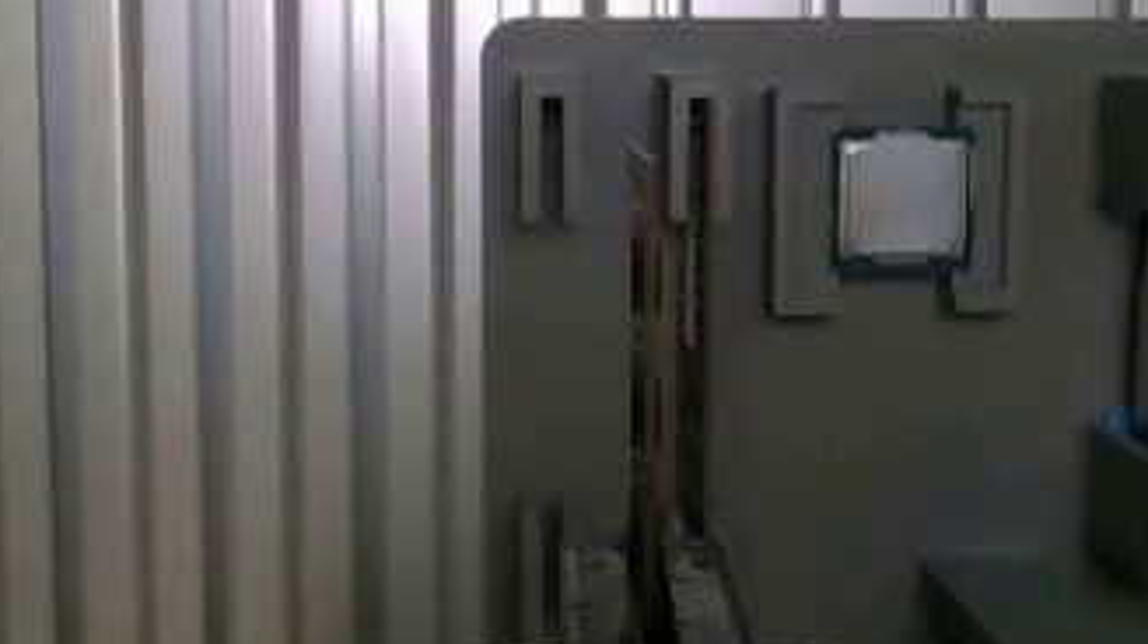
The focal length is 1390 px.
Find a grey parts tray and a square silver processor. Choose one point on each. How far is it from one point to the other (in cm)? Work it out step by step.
Grey parts tray: pixel (911, 372), depth: about 36.1 cm
Square silver processor: pixel (904, 180), depth: about 34.5 cm
Gap in the image plane: about 5.0 cm
Depth gap = 36.1 - 34.5 = 1.6 cm
Distance = sqrt(gap in the image plane^2 + depth gap^2) = sqrt(5.0^2 + 1.6^2) = 5.2 cm
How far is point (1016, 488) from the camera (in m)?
0.365
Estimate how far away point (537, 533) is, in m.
0.359
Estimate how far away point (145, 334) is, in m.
0.360
